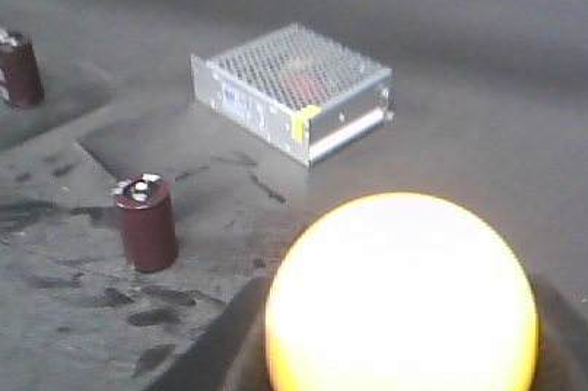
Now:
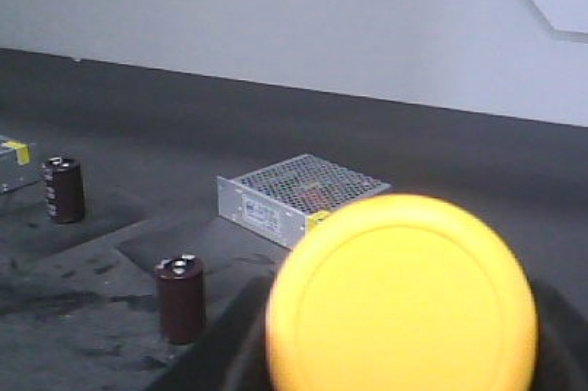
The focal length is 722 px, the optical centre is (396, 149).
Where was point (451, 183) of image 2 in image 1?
[460, 57]
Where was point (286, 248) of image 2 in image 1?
[271, 149]
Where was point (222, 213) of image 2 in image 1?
[199, 98]
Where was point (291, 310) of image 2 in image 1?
moved
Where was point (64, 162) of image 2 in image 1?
[12, 39]
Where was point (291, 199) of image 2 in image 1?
[275, 87]
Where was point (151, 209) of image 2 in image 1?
[119, 89]
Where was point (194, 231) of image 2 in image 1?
[167, 120]
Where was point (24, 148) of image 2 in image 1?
out of view
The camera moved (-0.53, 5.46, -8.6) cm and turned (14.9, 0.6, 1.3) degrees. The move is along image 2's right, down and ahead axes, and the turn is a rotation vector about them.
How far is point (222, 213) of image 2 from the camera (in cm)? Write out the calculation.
Same point in image 1: (199, 98)
Lens distortion: small
With the camera's turn undone = (199, 98) rotated by (-14.9, -0.6, -1.3) degrees = (189, 292)
Parallax in y = 292 - 213 = 79 px
Pixels from centre = 292 - 149 = 143 px
Depth = (focal length * move down - pixels from centre * move ahead) / parallax = (722 * 5.46 - 143 * (-8.6)) / 79 = (3942.12 - (-1229.8)) / 79 = 5171.92 / 79 = 65.5 cm
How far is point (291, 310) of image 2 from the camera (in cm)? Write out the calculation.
Same point in image 1: it moved, so can't triangulate
Estimated depth: about 9.8 cm
